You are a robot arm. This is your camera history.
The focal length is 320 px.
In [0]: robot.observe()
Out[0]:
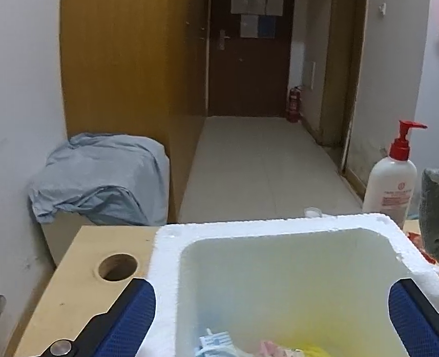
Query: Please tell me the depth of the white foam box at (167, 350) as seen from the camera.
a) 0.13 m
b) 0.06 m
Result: a)
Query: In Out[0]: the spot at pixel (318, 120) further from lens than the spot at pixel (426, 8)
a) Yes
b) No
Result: a)
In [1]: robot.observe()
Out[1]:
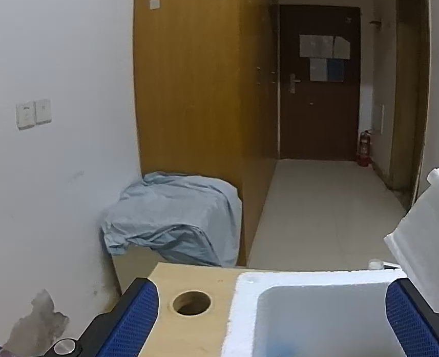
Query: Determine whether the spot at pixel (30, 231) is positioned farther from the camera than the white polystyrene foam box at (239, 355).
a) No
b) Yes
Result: b)
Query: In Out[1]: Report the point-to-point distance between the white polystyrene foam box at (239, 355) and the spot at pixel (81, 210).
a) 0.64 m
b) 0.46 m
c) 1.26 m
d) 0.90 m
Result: c)
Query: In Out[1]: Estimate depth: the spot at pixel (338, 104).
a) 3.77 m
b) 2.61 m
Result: a)
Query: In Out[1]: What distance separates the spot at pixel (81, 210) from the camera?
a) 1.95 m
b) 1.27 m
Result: b)
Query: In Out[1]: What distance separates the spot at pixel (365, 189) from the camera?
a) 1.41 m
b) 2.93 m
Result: b)
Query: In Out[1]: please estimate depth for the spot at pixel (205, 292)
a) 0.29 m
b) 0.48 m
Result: b)
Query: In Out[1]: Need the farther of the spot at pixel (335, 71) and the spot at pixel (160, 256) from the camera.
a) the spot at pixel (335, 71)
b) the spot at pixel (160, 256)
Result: a)
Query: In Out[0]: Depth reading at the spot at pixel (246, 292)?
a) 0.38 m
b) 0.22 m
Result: b)
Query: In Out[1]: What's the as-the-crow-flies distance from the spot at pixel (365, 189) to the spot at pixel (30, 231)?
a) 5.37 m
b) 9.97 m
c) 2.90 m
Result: c)
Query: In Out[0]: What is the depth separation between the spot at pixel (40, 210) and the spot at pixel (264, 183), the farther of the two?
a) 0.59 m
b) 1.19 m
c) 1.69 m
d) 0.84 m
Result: b)
